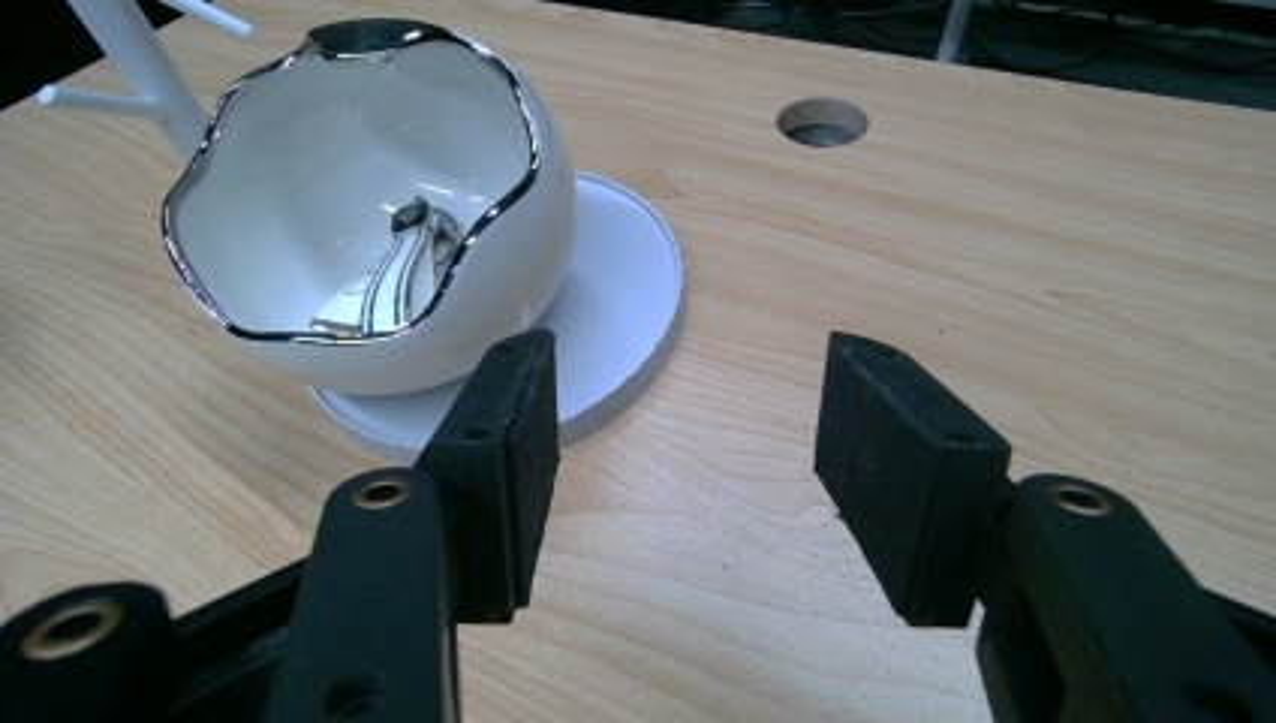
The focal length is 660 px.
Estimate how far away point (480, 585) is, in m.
0.078
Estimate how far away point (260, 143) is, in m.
0.244
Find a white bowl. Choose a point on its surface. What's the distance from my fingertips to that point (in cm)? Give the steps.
Where the fingertips would meet: at (688, 399), depth ≈ 11.2 cm
White bowl: at (386, 128), depth ≈ 25.7 cm
Ahead = object depth − fingertip depth = 25.7 − 11.2 = 14.5 cm
Right of the fingertips ≈ -10.8 cm
Down from the fingertips ≈ -9.8 cm
Straight-line distance = √(ahead² + right² + down²) = √(14.5² + (-10.8)² + (-9.8)²) = 20.6 cm
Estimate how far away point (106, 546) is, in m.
0.240
